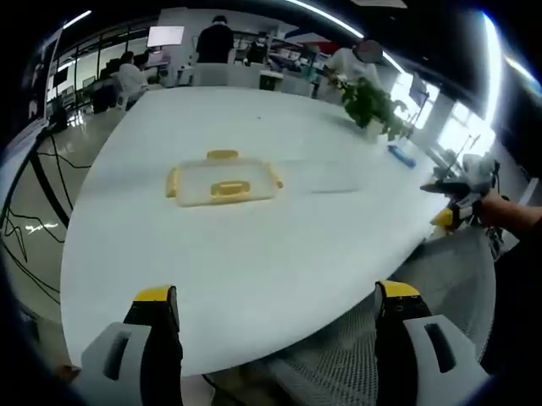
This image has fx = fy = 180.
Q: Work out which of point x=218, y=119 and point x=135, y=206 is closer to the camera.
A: point x=135, y=206
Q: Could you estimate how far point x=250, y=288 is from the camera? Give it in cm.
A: I'd estimate 19.4 cm.
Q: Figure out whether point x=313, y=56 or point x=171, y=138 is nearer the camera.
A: Point x=171, y=138, by the look of it.
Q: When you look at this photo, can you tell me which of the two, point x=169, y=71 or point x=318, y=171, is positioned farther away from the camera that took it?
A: That would be point x=169, y=71.
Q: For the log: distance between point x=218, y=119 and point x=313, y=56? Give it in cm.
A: Around 436.0 cm.
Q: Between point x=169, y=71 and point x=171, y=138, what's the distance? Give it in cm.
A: It comes to 341.9 cm.
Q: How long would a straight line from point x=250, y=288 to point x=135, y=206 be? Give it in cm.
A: That's roughly 21.7 cm.
